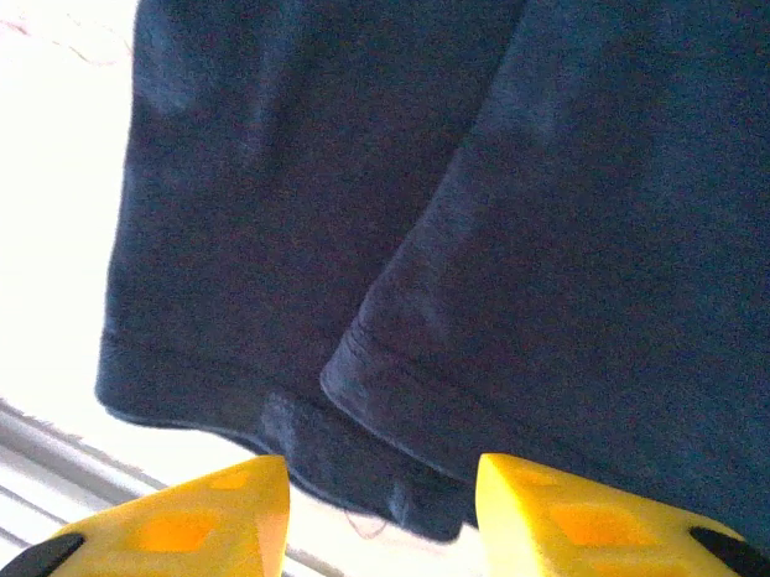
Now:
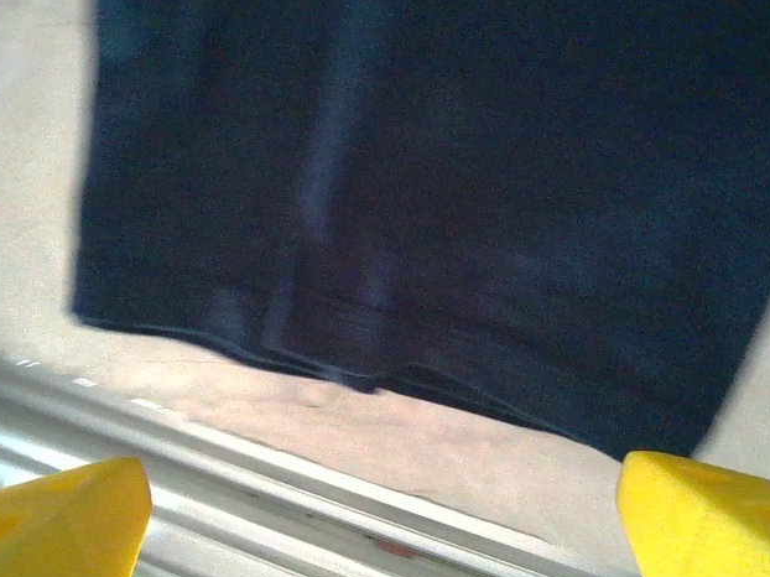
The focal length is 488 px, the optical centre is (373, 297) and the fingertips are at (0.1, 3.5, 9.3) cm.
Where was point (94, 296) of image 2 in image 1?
[124, 388]
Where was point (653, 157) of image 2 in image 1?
out of view
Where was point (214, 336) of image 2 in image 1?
[265, 445]
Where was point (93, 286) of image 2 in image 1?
[123, 377]
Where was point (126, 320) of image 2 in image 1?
[162, 416]
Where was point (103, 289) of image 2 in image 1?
[134, 381]
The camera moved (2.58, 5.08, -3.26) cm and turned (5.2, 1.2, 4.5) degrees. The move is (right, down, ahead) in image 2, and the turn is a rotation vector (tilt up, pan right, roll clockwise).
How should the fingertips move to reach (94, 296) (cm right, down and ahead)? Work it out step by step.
In image 1: (124, 388)
Lens distortion: small
Without the rotation = (124, 388) rotated by (-5.2, -1.2, -4.5) degrees = (115, 457)
Shift in y = 457 − 296 = 161 px
Pixels from centre = 457 − 297 = 160 px
Depth = (focal length × move down − pixels from centre × move ahead) / shift = (488 × 5.08 − 160 × (-3.26)) / 161 = (2479.04 − (-521.6)) / 161 = 3000.64 / 161 = 18.6 cm
Right of the camera = (x − centre x) × depth / focal length = (94 − 373) × 18.6 / 488 = -10.6 cm
Down from the camera = (y − centre y) × depth / focal length = (296 − 297) × 18.6 / 488 = 0.0 cm
From the fingertips = (right, down, depth) − fingertips = (-10.6, 0.0, 18.6) − (0.1, 3.5, 9.3) = (-10.7, -3.5, 9.3) cm
Between the fingers? no
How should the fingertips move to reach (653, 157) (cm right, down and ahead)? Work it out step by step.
In image 1: out of view, so can't triangulate
Depth by eye ≈ 13.9 cm
Right of the camera = (x − centre x) × depth / focal length = (653 − 373) × 13.9 / 488 = 8.0 cm
Down from the camera = (y − centre y) × depth / focal length = (157 − 297) × 13.9 / 488 = -4.0 cm
From the fingertips = (right, down, depth) − fingertips = (8.0, -4.0, 13.9) − (0.1, 3.5, 9.3) = (7.9, -7.5, 4.6) cm
Between the fingers? no
